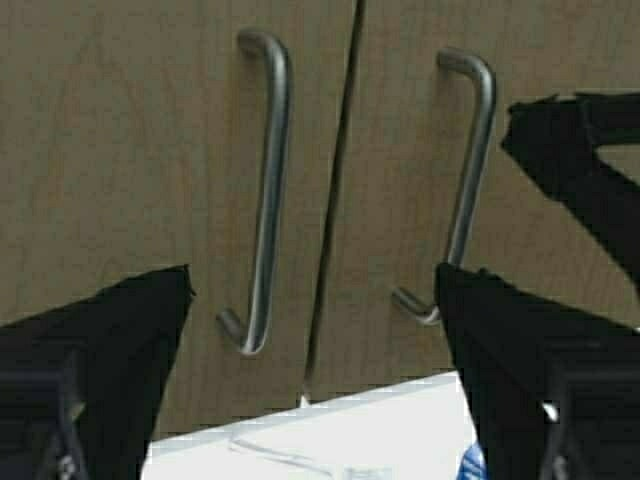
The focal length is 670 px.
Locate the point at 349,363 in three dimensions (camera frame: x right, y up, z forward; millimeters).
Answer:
(13, -45, 284)

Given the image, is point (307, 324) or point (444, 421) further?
point (444, 421)

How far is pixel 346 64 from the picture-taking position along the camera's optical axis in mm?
225

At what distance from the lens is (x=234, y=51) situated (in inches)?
7.99

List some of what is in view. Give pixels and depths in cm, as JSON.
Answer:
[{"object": "cabinet", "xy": [340, 150], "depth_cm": 24.1}]

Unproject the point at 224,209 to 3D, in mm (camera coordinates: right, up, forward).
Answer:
(-32, 17, 226)

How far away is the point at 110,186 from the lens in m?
0.20

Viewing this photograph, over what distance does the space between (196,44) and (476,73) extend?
9.3cm

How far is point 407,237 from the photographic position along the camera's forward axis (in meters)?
0.27

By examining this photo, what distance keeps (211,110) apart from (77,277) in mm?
69

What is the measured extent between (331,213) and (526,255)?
113mm

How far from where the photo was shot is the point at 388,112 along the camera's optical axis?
9.54 inches

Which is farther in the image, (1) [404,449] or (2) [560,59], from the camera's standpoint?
(1) [404,449]

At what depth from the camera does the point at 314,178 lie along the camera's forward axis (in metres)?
0.24

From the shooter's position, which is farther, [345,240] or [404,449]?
[404,449]

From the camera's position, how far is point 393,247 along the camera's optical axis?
0.885ft

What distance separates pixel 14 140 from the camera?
0.19m

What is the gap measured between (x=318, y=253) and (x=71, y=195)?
0.306 ft
